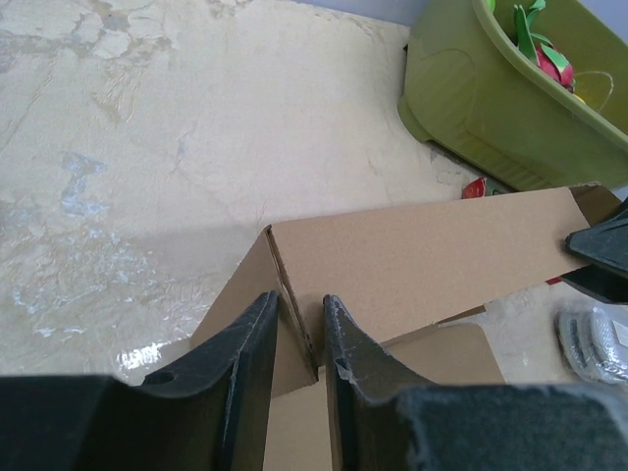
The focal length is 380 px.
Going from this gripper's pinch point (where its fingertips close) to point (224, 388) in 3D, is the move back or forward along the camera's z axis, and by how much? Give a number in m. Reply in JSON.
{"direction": "back", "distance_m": 0.078}

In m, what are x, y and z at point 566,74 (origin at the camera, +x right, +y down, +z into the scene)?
(0.372, -0.249, 0.571)

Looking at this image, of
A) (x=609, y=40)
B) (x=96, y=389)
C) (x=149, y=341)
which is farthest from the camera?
(x=609, y=40)

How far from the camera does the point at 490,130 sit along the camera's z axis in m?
0.472

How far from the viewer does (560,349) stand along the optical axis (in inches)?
19.82

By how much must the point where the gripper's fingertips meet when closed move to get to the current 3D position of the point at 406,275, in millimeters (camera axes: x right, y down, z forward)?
(49, -7, 31)

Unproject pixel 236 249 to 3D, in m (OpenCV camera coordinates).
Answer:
(-0.074, 0.010, 0.341)

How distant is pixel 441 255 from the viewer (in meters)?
0.195

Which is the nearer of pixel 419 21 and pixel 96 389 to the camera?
pixel 96 389

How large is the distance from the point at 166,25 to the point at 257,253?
0.355 meters

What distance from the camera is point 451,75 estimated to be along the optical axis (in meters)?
0.440

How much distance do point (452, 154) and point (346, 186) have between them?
213 millimetres

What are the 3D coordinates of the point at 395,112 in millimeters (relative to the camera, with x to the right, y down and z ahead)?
(105, -175, 527)

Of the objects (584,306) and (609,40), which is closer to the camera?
(584,306)

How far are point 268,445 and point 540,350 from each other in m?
0.374

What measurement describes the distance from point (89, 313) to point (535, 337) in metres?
0.498

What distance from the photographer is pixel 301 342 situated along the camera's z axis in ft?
0.466

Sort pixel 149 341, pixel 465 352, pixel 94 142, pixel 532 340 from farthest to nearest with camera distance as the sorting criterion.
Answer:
pixel 532 340 → pixel 465 352 → pixel 94 142 → pixel 149 341

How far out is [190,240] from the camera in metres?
0.325

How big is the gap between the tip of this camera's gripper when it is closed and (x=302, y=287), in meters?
0.006

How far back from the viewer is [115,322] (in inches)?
10.84

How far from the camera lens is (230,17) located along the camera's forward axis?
0.447 metres

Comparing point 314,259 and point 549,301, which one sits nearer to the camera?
point 314,259

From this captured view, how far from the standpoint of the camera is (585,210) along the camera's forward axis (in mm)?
314

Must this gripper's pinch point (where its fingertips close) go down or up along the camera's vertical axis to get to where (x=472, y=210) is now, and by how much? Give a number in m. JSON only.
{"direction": "up", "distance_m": 0.041}

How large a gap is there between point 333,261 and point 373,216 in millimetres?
37

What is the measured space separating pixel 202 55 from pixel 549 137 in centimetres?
41.3
